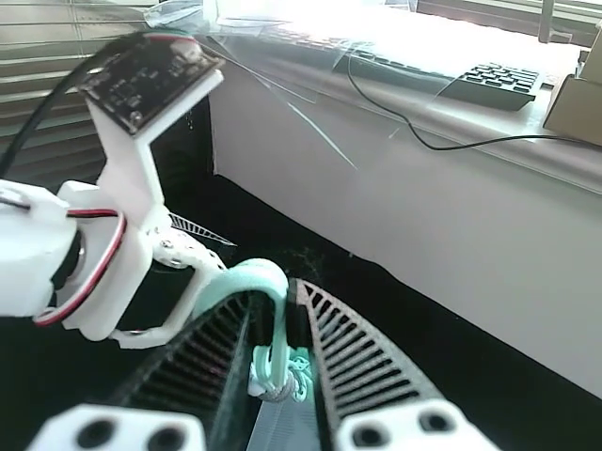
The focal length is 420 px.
- So is the surface at (324, 273) further from the camera than 100 centimeters, would you say? Write 1 for yes and 0 for no.
- 0
- checking depth order, the surface at (277, 17) or the surface at (341, 367) nearer the camera? Reply in plain English.
- Going with the surface at (341, 367).
- Estimate how far from the lens the surface at (502, 216) is. Measure in cm. Reply in plain English.
- The depth is 43.8 centimeters.
- How far is the surface at (70, 354) from me, looking through this camera? Measure in cm. Reply in plain English.
- I'd estimate 49.3 centimeters.
- Along the viewing direction, how far away is the surface at (16, 355)? Measure in cm. Reply in plain English.
- It's roughly 48.6 centimeters from the lens.
- Say whether the surface at (501, 69) is located less than 90 centimeters from the camera that shot this. Write 1 for yes and 0 for no.
- 1
- Judging from the image, how far is the surface at (16, 355) from the surface at (70, 354)? Measure in cm. Reply in plain English.
- roughly 5.9 centimeters
